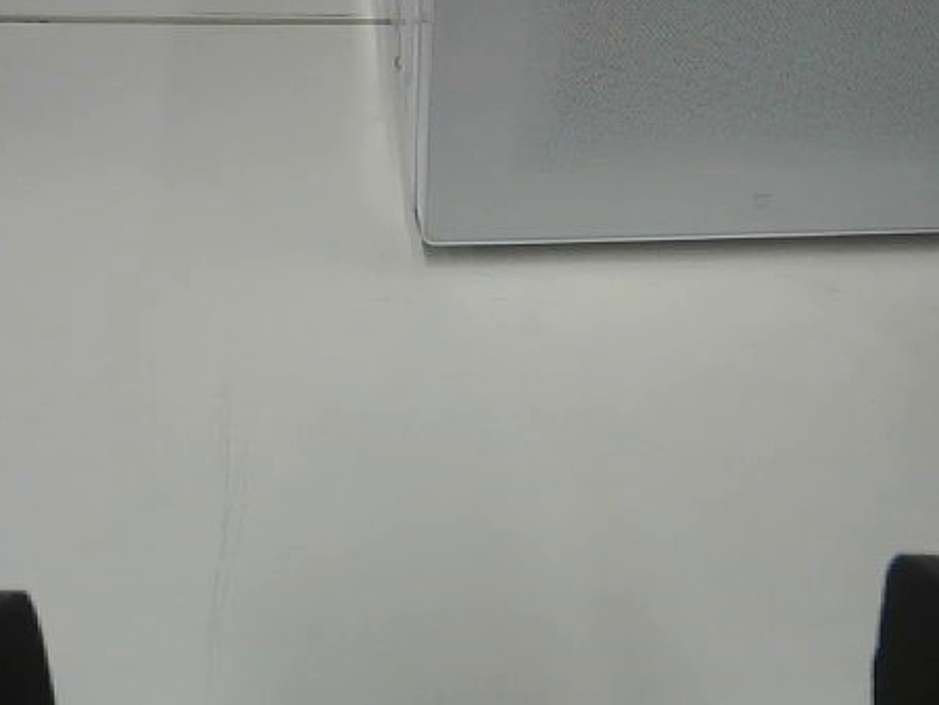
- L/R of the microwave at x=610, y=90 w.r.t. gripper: right
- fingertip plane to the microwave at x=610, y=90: 15.2 inches
